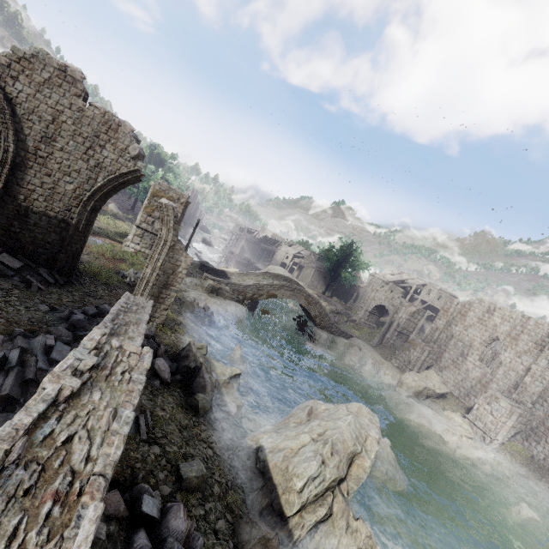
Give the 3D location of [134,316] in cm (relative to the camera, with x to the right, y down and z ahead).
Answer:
(-387, 117, 758)

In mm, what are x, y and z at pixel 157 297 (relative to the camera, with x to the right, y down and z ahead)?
(-5602, 1088, 13133)

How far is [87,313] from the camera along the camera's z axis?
9.77 m

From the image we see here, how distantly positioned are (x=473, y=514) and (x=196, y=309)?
1965 centimetres

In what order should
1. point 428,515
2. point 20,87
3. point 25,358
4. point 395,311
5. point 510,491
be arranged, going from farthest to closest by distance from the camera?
point 395,311
point 510,491
point 428,515
point 20,87
point 25,358

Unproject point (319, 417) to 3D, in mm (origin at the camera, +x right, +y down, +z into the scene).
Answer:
(1879, 5959, 11453)

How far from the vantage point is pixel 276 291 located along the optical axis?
2891cm

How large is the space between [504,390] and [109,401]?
3099cm

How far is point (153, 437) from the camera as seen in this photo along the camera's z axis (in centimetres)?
710

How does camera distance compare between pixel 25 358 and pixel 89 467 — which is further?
pixel 25 358

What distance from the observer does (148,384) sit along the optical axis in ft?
29.8

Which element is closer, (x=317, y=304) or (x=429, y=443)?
(x=429, y=443)

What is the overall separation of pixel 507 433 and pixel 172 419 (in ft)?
84.1

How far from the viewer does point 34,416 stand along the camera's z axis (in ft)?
7.14

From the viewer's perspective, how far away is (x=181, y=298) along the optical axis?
65.2ft

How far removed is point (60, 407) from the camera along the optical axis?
2426 millimetres

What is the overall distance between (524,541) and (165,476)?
1858cm

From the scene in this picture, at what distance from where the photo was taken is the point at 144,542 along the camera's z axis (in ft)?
13.7

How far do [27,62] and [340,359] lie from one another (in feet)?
95.4

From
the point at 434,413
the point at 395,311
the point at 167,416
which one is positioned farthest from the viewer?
the point at 395,311

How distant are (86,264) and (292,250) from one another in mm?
65158

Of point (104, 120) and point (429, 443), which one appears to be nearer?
point (104, 120)

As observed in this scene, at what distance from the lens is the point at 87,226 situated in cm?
1134
